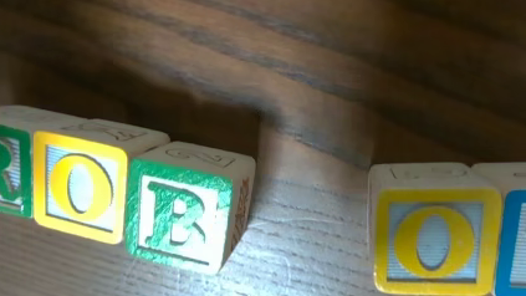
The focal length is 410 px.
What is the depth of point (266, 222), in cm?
14.1
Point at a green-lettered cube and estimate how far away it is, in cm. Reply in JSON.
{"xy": [190, 179], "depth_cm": 10.8}
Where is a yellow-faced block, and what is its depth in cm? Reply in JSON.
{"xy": [437, 204], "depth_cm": 9.9}
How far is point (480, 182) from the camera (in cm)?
10.0
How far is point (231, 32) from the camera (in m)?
0.124
